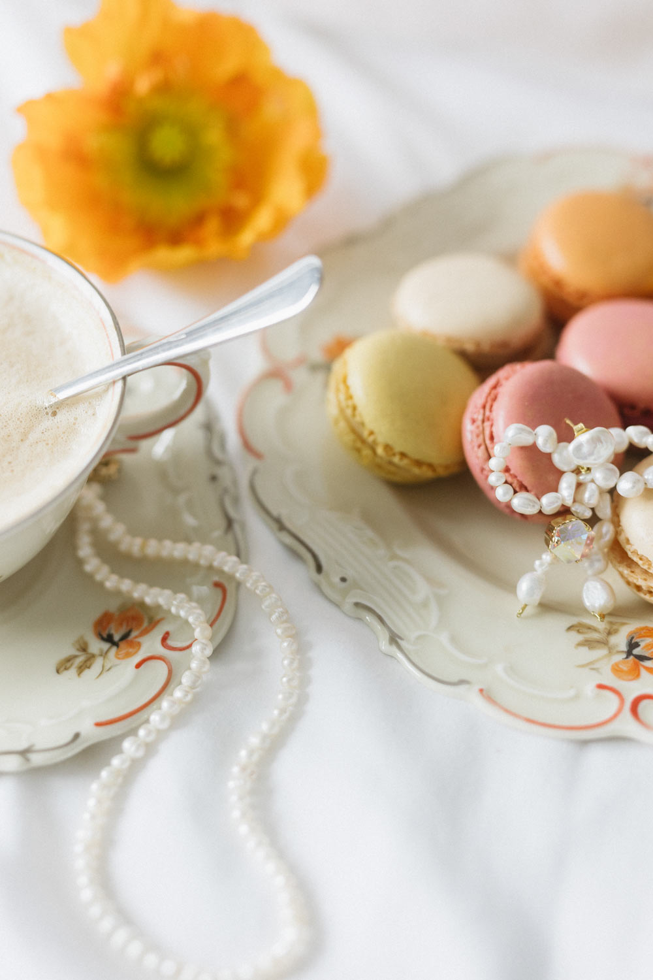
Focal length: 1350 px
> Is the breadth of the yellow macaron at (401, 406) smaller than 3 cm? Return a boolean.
false
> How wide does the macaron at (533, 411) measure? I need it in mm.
Looks like 42 mm.
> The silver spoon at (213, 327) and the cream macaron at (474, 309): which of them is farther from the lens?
The cream macaron.
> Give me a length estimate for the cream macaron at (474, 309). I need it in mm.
Estimated 51 mm.
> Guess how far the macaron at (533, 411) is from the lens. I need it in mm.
Depth: 365 mm.
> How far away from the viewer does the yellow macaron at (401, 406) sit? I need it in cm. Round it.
The depth is 38 cm.
